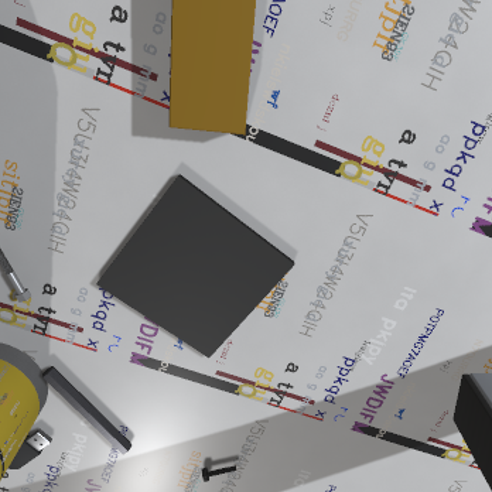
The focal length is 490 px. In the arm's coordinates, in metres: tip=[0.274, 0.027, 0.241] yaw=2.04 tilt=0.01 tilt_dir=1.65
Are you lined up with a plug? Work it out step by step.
Plug: at (30, 448)
Going straight down, the gripper lands at: (236, 168)
Error right in the picture ≈ -0.144 m
Error up in the picture ≈ -0.196 m
Picture right, in the arm's axes = (cos(yaw), sin(yaw)) = (cos(2.04), sin(2.04)) = (-0.452, 0.892)
Picture up, in the arm's axes = (-sin(yaw), cos(yaw)) = (-0.892, -0.452)
Move = error right · picture right + error up · picture up = -0.144 · (-0.452, 0.892) + (-0.196) · (-0.892, -0.452) = (0.240, -0.040) m
Goal = tip + move = (0.274, 0.027) + (0.240, -0.040) = (0.514, -0.013) m
Length of the move = √(0.240² + (-0.040)²) = 0.243 m
Lined up (within 0.02 m)? 0.243 ≥ 0.02, so no
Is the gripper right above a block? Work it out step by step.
Block: at (212, 14)
Going straight down, the gripper lands at: (236, 168)
Error right in the picture ≈ -0.010 m
Error up in the picture ≈ 0.075 m
Picture right, in the arm's axes = (cos(yaw), sin(yaw)) = (cos(2.04), sin(2.04)) = (-0.452, 0.892)
Picture up, in the arm's axes = (-sin(yaw), cos(yaw)) = (-0.892, -0.452)
Move = error right · picture right + error up · picture up = -0.010 · (-0.452, 0.892) + 0.075 · (-0.892, -0.452) = (-0.062, -0.043) m
Goal = tip + move = (0.274, 0.027) + (-0.062, -0.043) = (0.212, -0.016) m
Length of the move = √((-0.062)² + (-0.043)²) = 0.075 m
Lined up (within 0.02 m)? 0.075 ≥ 0.02, so no
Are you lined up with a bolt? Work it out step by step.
Bolt: at (10, 273)
Going straight down, the gripper lands at: (236, 168)
Error right in the picture ≈ -0.134 m
Error up in the picture ≈ -0.063 m
Picture right, in the arm's axes = (cos(yaw), sin(yaw)) = (cos(2.04), sin(2.04)) = (-0.452, 0.892)
Picture up, in the arm's axes = (-sin(yaw), cos(yaw)) = (-0.892, -0.452)
Move = error right · picture right + error up · picture up = -0.134 · (-0.452, 0.892) + (-0.063) · (-0.892, -0.452) = (0.117, -0.091) m
Goal = tip + move = (0.274, 0.027) + (0.117, -0.091) = (0.391, -0.064) m
Length of the move = √(0.117² + (-0.091)²) = 0.148 m
Lined up (within 0.02 m)? 0.148 ≥ 0.02, so no
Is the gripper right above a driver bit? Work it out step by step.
Driver bit: at (86, 409)
Going straight down, the gripper lands at: (236, 168)
Error right in the picture ≈ -0.101 m
Error up in the picture ≈ -0.162 m
Picture right, in the arm's axes = (cos(yaw), sin(yaw)) = (cos(2.04), sin(2.04)) = (-0.452, 0.892)
Picture up, in the arm's axes = (-sin(yaw), cos(yaw)) = (-0.892, -0.452)
Move = error right · picture right + error up · picture up = -0.101 · (-0.452, 0.892) + (-0.162) · (-0.892, -0.452) = (0.190, -0.017) m
Goal = tip + move = (0.274, 0.027) + (0.190, -0.017) = (0.464, 0.010) m
Length of the move = √(0.190² + (-0.017)²) = 0.191 m
Lined up (within 0.02 m)? 0.191 ≥ 0.02, so no
